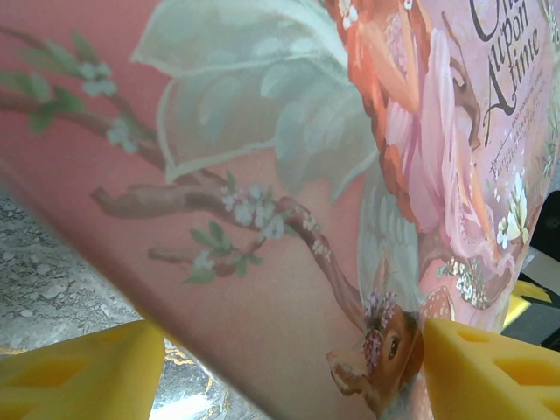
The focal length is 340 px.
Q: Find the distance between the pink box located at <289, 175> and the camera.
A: 5.8 cm
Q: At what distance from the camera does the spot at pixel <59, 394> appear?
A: 5.7 cm
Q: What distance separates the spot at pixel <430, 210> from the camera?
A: 9.0 cm
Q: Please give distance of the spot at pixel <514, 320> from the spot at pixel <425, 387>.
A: 10.8 cm
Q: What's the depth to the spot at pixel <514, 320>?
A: 16.8 cm
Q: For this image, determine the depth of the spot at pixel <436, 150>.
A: 9.0 cm
